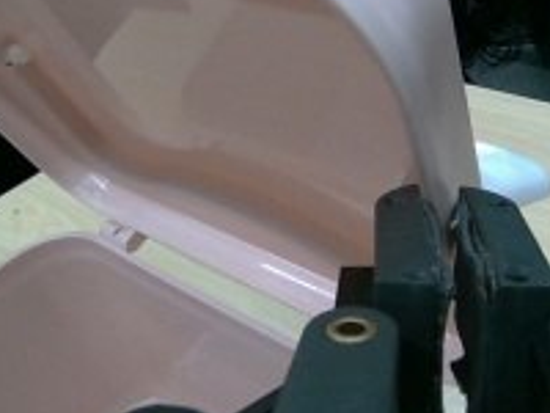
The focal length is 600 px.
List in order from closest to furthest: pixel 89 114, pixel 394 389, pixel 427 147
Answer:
pixel 394 389, pixel 427 147, pixel 89 114

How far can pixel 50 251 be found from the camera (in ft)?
0.964

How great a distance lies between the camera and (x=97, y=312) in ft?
1.041

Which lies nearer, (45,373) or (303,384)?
(303,384)

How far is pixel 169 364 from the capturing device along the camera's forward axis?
13.28 inches

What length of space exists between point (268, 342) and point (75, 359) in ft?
0.453

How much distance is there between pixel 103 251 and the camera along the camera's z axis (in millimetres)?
287

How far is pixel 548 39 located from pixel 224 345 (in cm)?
163.3

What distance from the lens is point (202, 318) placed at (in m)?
0.257

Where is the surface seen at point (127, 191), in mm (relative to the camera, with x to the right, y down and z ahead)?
(-60, -6, 267)

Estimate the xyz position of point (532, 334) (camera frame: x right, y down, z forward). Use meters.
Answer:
(0.032, 0.016, 0.071)

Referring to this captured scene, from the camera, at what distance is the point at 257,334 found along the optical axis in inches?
9.08

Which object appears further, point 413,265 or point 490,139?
point 490,139

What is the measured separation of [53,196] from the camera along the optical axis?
55.1 centimetres

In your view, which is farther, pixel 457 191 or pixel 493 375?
pixel 457 191

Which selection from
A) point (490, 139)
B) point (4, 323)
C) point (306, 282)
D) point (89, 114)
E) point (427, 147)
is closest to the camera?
point (427, 147)

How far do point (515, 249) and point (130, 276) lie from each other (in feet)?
0.740

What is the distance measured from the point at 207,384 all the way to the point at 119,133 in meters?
0.140

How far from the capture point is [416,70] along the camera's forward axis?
0.088 meters

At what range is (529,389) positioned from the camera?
7.2cm

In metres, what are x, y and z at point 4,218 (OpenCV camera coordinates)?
(-0.217, 0.010, 0.539)

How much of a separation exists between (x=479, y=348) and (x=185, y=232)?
0.189 metres

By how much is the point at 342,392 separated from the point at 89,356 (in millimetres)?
294
